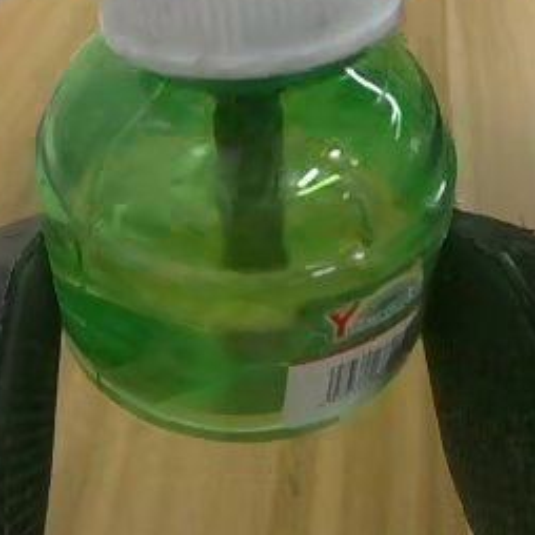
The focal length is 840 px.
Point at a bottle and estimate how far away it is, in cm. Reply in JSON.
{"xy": [247, 159], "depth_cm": 7.1}
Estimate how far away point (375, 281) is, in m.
0.075
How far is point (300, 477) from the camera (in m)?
0.254
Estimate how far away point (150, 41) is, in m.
0.066
